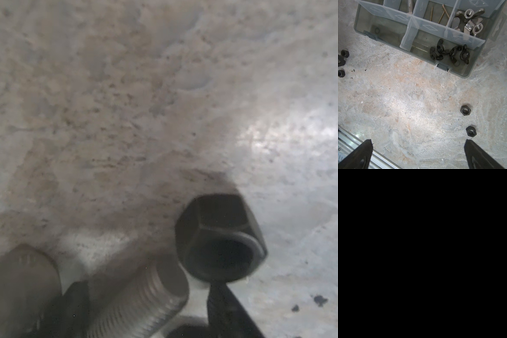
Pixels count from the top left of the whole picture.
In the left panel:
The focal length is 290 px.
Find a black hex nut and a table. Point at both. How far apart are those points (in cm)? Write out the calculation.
Black hex nut: at (220, 243), depth ~ 7.3 cm
Table: at (153, 33), depth ~ 5.8 cm
Difference across the image ~ 4.8 cm
Depth difference = 7.3 - 5.8 = 1.5 cm
Straight-line distance = sqrt(difference across the image**2 + depth difference**2) = sqrt(4.8**2 + 1.5**2) = 5.0 cm
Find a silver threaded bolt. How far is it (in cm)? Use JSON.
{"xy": [133, 317], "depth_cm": 8.2}
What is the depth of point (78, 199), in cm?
8.1
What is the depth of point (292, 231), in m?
0.086
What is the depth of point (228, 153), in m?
0.072
